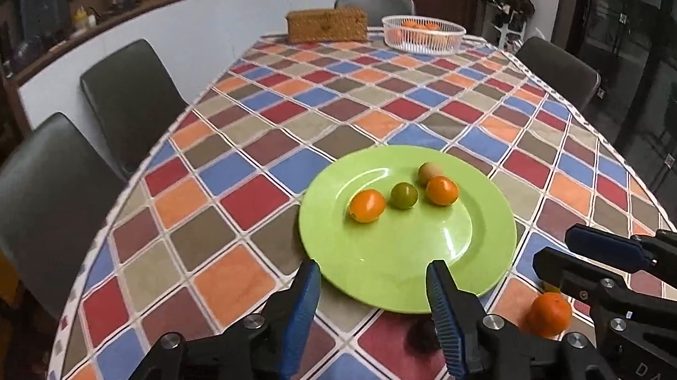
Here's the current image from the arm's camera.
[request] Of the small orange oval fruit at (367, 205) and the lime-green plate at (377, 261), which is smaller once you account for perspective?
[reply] small orange oval fruit
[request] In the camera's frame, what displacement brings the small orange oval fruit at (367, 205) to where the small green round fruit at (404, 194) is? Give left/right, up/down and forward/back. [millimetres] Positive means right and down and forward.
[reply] (38, -10, 19)
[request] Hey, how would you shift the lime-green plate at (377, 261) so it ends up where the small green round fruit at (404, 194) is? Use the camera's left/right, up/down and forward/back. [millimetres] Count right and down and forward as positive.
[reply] (28, -60, 39)
